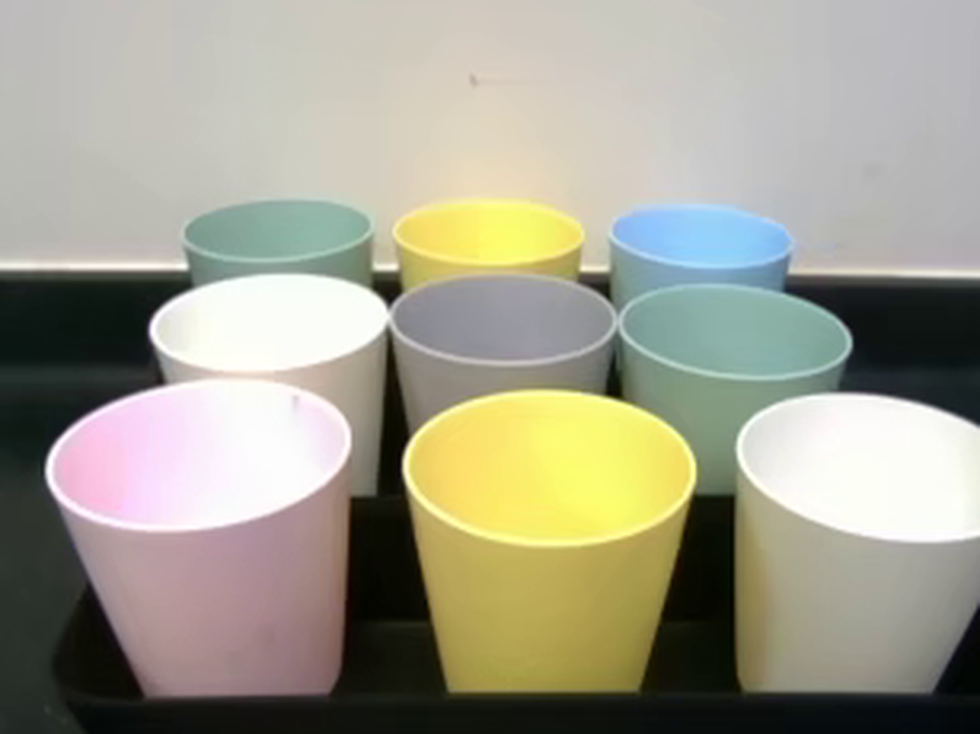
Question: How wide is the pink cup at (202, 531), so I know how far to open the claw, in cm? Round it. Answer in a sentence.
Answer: A gripper closing on the pink cup at (202, 531) needs an opening of about 7 centimeters.

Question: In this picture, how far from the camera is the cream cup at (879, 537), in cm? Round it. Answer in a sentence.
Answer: The cream cup at (879, 537) has a depth from the camera of 26 centimeters.

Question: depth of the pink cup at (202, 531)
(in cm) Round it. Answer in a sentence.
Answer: The depth of the pink cup at (202, 531) is 24 centimeters.

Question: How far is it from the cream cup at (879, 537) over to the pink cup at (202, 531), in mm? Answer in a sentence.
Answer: The 3D distance between the cream cup at (879, 537) and the pink cup at (202, 531) comes to 164 millimeters.

